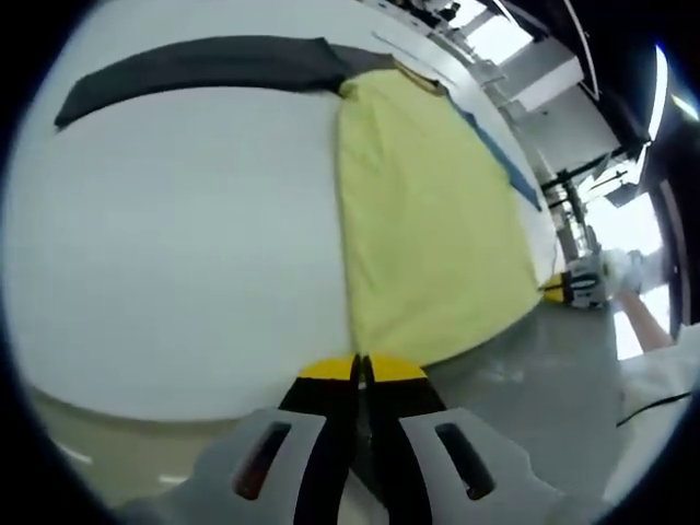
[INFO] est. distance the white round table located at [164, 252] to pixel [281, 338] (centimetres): 7.6
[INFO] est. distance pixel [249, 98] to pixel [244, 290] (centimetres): 14.6
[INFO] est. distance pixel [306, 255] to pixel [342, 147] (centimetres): 9.3
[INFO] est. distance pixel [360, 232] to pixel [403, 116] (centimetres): 16.2
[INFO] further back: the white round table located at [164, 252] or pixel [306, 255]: pixel [306, 255]
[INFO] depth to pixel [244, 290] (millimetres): 105
